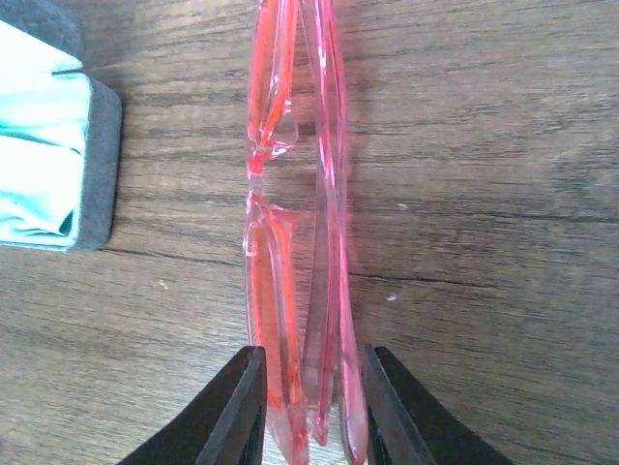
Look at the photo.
1. Work out how far the sunglasses is from the camera's viewpoint. A rough figure will do.
5 inches
